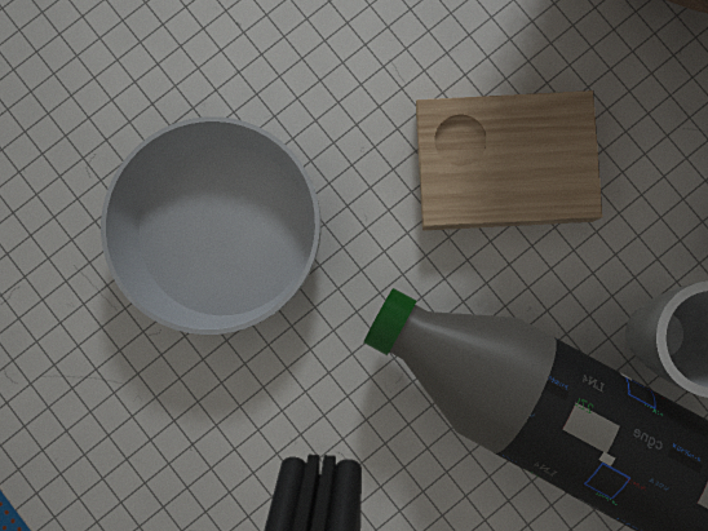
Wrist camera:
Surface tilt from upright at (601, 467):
70 degrees
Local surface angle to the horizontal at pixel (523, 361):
26 degrees
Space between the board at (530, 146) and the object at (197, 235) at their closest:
0.051 metres
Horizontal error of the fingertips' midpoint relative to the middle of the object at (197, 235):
0.111 metres
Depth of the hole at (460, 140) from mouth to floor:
0.003 metres
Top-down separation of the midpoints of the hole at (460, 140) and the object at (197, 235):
0.132 metres
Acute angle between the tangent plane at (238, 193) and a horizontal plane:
0 degrees
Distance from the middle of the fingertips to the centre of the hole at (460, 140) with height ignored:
0.126 metres
